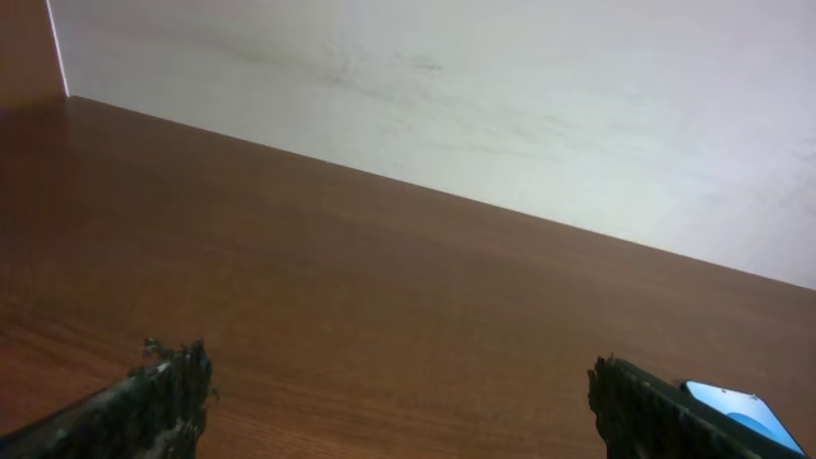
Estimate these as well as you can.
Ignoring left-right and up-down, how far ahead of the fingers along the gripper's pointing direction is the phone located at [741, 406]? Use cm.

about 18.6 cm

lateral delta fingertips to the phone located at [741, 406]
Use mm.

right: 293 mm

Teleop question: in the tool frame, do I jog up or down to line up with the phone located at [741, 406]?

down

